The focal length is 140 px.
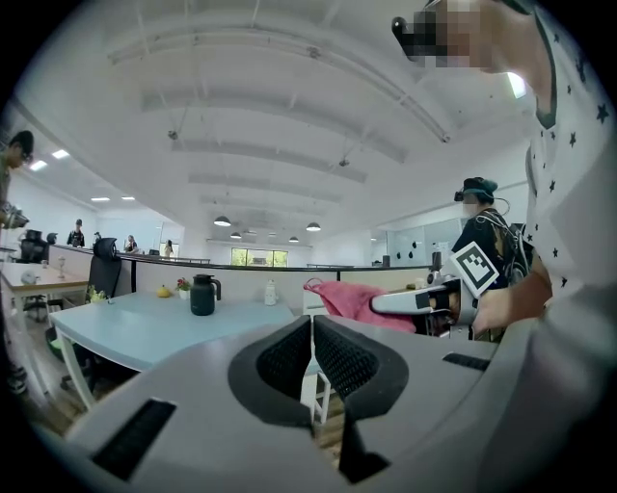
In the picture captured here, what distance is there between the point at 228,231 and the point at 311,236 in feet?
13.144

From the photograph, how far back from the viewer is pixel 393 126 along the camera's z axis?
2.075 metres

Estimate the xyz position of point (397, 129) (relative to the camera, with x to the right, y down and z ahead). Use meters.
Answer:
(1.704, -2.226, 2.115)

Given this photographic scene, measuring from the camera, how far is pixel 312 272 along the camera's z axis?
1257 millimetres

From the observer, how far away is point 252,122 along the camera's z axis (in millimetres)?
2264

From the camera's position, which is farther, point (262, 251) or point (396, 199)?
point (262, 251)

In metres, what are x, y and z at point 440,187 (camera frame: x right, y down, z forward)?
(2.649, -1.166, 2.251)

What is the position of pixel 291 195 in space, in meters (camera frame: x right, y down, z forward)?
(-0.625, -1.746, 5.041)

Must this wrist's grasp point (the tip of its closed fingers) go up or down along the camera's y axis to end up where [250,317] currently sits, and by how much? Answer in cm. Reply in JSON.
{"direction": "down", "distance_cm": 34.5}

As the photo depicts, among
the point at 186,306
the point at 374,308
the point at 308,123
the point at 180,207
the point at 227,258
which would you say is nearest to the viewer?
the point at 374,308

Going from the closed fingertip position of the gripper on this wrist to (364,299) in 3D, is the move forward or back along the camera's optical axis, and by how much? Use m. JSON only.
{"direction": "forward", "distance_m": 0.089}

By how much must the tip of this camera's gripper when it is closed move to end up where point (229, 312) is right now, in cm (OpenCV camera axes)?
(-46.9, 34.3, 63.4)

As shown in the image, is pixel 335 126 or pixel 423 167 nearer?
pixel 335 126

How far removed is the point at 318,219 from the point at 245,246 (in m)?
3.627

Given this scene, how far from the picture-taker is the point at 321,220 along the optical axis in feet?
22.211

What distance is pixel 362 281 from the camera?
1430 mm

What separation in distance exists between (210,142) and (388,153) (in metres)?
4.044

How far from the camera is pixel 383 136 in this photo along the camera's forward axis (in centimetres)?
239.2

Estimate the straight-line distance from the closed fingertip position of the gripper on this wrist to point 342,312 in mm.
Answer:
99

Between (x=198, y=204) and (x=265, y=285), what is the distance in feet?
18.131

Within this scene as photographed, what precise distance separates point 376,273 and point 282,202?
4793 millimetres

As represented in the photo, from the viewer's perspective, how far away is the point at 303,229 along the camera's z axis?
7.334m

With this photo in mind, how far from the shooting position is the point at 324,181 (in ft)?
14.424

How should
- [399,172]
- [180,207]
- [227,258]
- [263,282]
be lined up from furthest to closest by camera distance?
1. [227,258]
2. [180,207]
3. [399,172]
4. [263,282]

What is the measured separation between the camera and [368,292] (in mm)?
205

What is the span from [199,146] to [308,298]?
413.5 centimetres

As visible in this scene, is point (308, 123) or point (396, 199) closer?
point (308, 123)
